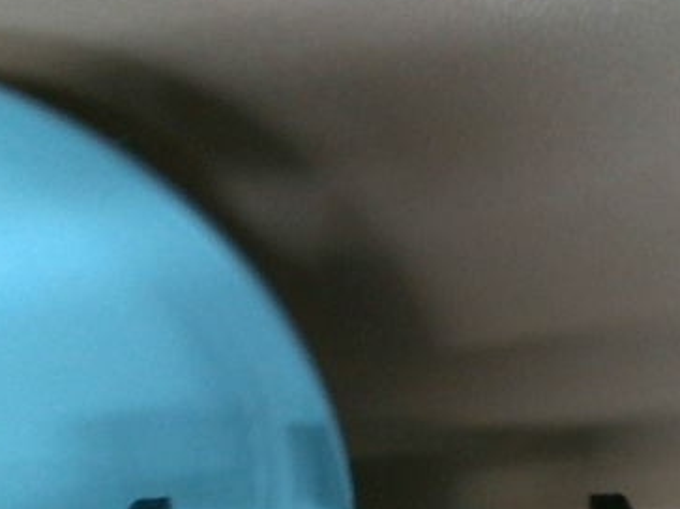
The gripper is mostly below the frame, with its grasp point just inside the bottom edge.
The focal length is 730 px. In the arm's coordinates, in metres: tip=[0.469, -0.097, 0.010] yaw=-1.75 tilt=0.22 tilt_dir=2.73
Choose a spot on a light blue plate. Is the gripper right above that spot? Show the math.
Light blue plate: pixel (59, 352)
Going straight down, the gripper lands at: (391, 458)
Offset right in the picture ≈ -0.078 m
Offset up in the picture ≈ 0.031 m
Picture right, in the arm's axes = (cos(yaw), sin(yaw)) = (cos(-1.75), sin(-1.75)) = (-0.178, -0.984)
Picture up, in the arm's axes = (-sin(yaw), cos(yaw)) = (0.984, -0.178)
Move = offset right · picture right + offset up · picture up = -0.078 · (-0.178, -0.984) + 0.031 · (0.984, -0.178) = (0.044, 0.071) m
Goal = tip + move = (0.469, -0.097) + (0.044, 0.071) = (0.513, -0.026) m
Distance to move = √(0.044² + 0.071²) = 0.084 m
Lined up (within 0.02 m)? 0.084 ≥ 0.02, so no
